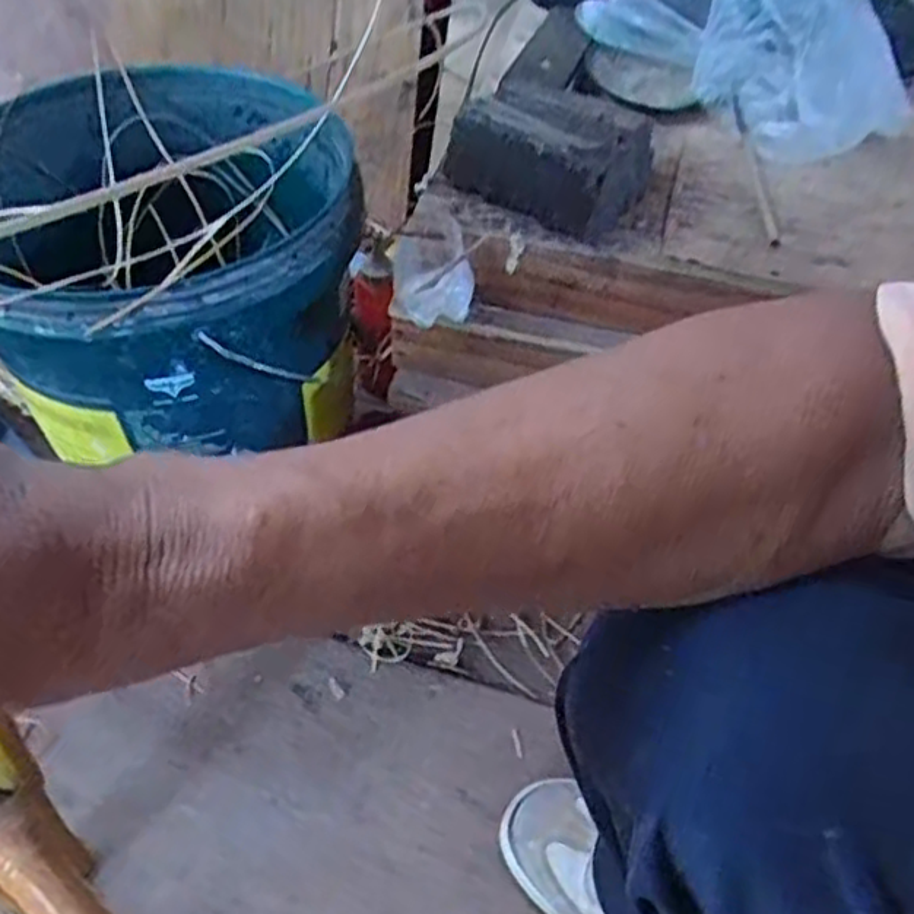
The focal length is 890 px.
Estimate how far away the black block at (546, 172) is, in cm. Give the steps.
Endpoints: (452, 122), (644, 191)
Actual size ≈ 13.4 cm
Apparent size = sqrt((644 - 452)^2 + (191 - 122)^2) = 204 px
Distance from the camera = focal length * actual size / apparent size = 890 * 13.4 / 204 = 58.5 cm
